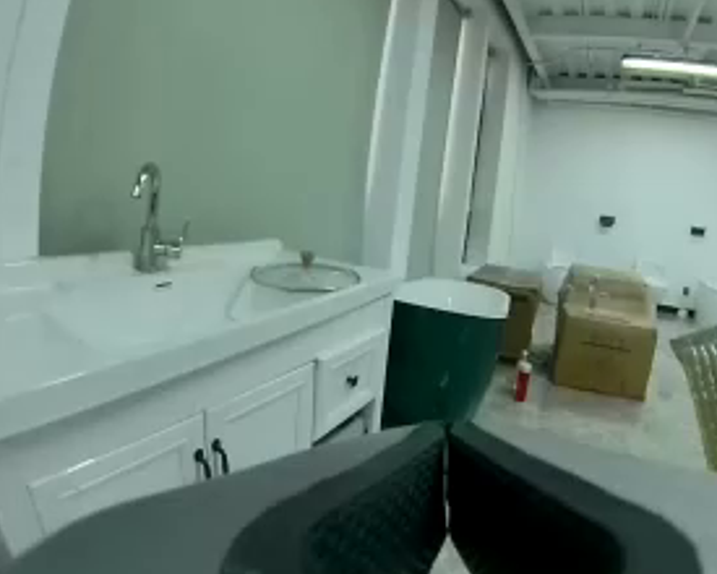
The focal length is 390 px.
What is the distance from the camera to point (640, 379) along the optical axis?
204.3cm

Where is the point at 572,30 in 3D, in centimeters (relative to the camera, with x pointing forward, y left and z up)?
(287.0, -195.3, 242.2)

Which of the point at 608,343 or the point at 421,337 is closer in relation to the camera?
the point at 421,337

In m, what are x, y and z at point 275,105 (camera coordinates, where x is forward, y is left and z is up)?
(1.469, 0.349, 0.704)

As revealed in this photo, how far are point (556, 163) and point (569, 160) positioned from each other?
17.1cm

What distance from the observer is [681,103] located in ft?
10.78

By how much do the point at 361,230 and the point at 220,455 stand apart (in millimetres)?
1661

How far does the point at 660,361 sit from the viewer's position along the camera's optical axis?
2612 millimetres

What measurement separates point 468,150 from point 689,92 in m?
3.15

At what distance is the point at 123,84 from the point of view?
38.46 inches

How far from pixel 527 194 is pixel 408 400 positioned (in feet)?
12.68

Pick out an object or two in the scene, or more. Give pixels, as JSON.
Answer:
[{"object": "glass pot lid", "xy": [301, 277]}, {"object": "white sink counter", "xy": [95, 337]}]

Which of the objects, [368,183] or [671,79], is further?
[671,79]

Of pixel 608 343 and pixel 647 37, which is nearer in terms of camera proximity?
pixel 608 343

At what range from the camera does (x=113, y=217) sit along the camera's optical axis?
107.1cm

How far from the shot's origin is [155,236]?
96.9 cm

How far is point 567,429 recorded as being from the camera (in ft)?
6.08

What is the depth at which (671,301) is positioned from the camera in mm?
3992
